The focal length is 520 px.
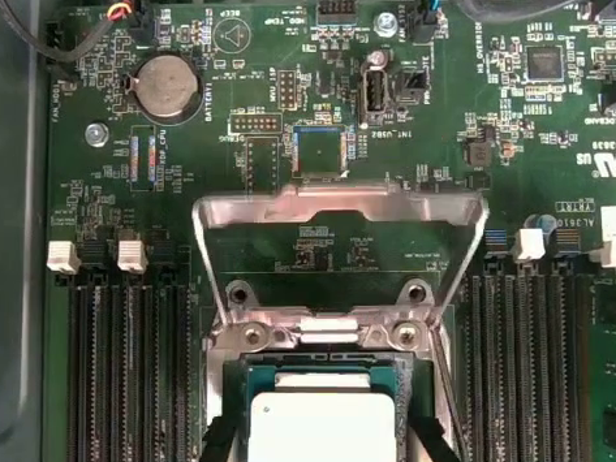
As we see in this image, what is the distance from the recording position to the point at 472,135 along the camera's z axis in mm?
168

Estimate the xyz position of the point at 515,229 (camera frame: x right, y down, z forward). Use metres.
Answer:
(0.066, 0.000, 0.166)

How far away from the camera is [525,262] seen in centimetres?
15.7

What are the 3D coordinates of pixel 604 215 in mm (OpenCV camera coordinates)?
(95, -5, 167)

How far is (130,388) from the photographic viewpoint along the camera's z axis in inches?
6.22

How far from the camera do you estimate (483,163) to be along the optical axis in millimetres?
166

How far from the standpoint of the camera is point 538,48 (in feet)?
0.558

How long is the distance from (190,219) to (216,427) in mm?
64

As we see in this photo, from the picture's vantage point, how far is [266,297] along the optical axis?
0.163 meters

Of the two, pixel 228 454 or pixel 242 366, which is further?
pixel 242 366

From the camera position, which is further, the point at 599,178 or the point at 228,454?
the point at 599,178

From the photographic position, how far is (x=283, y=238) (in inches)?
6.47

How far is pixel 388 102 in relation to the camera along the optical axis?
0.551ft

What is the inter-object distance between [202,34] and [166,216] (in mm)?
61

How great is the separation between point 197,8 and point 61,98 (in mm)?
54

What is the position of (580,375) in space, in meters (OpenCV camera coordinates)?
(0.083, 0.044, 0.158)

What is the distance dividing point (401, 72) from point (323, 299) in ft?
0.254

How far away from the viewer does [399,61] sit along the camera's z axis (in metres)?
0.170

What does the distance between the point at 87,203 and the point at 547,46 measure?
0.158 metres
